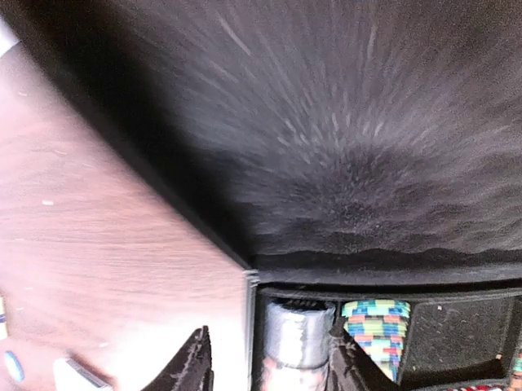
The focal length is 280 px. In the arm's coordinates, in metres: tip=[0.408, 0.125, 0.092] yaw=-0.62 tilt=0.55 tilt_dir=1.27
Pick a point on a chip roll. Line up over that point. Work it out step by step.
Chip roll: at (300, 338)
Spot straight below the gripper: (284, 308)
Error right in the picture ≈ 0.009 m
Error up in the picture ≈ -0.016 m
Picture right, in the arm's axes = (cos(yaw), sin(yaw)) = (cos(-0.62), sin(-0.62)) = (0.814, -0.581)
Picture up, in the arm's axes = (-sin(yaw), cos(yaw)) = (0.581, 0.814)
Move = error right · picture right + error up · picture up = 0.009 · (0.814, -0.581) + (-0.016) · (0.581, 0.814) = (-0.002, -0.018) m
New position = tip + move = (0.408, 0.125) + (-0.002, -0.018) = (0.406, 0.107) m
Distance to move = √((-0.002)² + (-0.018)²) = 0.018 m
Already lined up (within 0.02 m)? 0.018 < 0.02, so yes
